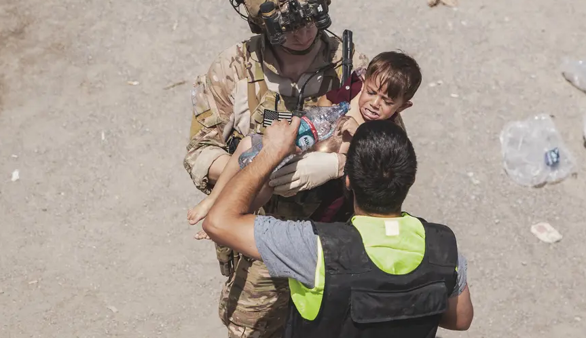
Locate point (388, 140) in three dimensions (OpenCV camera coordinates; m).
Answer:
(0.34, -0.10, 2.53)

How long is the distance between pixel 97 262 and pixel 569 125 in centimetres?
397

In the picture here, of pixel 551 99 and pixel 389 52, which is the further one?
pixel 551 99

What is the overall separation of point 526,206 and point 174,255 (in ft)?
8.84

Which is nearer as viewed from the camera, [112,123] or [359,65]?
[359,65]

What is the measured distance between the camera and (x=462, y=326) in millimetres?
2761

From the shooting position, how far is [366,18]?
22.5 ft

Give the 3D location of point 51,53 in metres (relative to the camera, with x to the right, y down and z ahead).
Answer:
(-2.17, -1.04, 6.54)

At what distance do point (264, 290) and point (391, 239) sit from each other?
121 cm

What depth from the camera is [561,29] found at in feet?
22.2

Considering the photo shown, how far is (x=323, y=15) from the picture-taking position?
312cm

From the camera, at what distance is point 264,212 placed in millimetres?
3570

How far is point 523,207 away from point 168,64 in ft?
10.9

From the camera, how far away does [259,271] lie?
11.4 ft

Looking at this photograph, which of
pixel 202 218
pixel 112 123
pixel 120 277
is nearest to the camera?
pixel 202 218

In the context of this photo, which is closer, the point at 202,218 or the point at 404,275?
the point at 404,275

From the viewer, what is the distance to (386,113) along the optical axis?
3.23 metres

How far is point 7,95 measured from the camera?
20.4 ft

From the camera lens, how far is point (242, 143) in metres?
3.10

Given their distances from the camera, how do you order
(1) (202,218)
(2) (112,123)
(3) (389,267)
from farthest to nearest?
(2) (112,123), (1) (202,218), (3) (389,267)

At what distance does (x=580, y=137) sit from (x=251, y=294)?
3636 mm

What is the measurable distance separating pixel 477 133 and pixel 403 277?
3.74m

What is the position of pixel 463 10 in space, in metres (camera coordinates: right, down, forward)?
(1.69, -1.58, 6.96)
